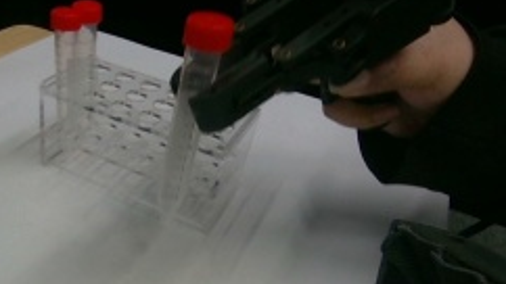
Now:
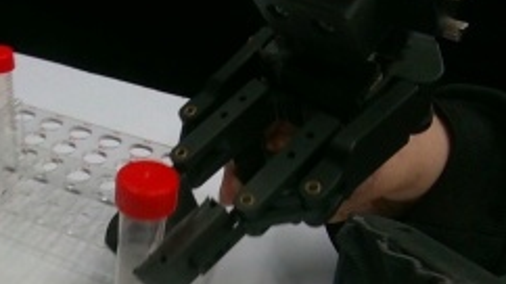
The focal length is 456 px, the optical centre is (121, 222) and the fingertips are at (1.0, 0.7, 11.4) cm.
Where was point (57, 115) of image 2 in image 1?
[130, 71]
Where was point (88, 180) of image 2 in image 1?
[158, 123]
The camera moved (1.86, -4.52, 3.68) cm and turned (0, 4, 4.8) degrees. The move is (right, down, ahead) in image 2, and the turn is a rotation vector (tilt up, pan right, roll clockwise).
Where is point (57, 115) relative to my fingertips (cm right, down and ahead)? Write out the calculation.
Same point in image 1: (130, 71)
Lens distortion: small
Corrected for the turn = (130, 71) rotated by (0, -4, -4.8) degrees = (85, 72)
Parallax in y = 72 − 115 = -43 px
Pixels from centre = 72 − 222 = -150 px
Depth = (focal length × move down − pixels from centre × move ahead) / parallax = (456 × (-4.52) − (-150) × 3.68) / (-43) = (-2061.12 − (-552)) / (-43) = -1509.12 / (-43) = 35.1 cm
Right of the camera = (x − centre x) × depth / focal length = (57 − 121) × 35.1 / 456 = -4.9 cm
Down from the camera = (y − centre y) × depth / focal length = (115 − 222) × 35.1 / 456 = -8.2 cm
Offset = (right, down, depth) − fingertips = (-4.9, -8.2, 35.1) − (1.0, 0.7, 11.4) = (-5.9, -8.9, 23.7) cm
Between the fingers? no
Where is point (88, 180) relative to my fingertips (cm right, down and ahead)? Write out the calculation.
Same point in image 1: (158, 123)
Lens distortion: small
Corrected for the turn = (158, 123) rotated by (0, -4, -4.8) degrees = (118, 122)
Parallax in y = 122 − 180 = -58 px
Pixels from centre = 122 − 222 = -100 px
Depth = (focal length × move down − pixels from centre × move ahead) / parallax = (456 × (-4.52) − (-100) × 3.68) / (-58) = (-2061.12 − (-368)) / (-58) = -1693.12 / (-58) = 29.2 cm
Right of the camera = (x − centre x) × depth / focal length = (88 − 121) × 29.2 / 456 = -2.1 cm
Down from the camera = (y − centre y) × depth / focal length = (180 − 222) × 29.2 / 456 = -2.7 cm
Offset = (right, down, depth) − fingertips = (-2.1, -2.7, 29.2) − (1.0, 0.7, 11.4) = (-3.1, -3.4, 17.8) cm
Between the fingers? no
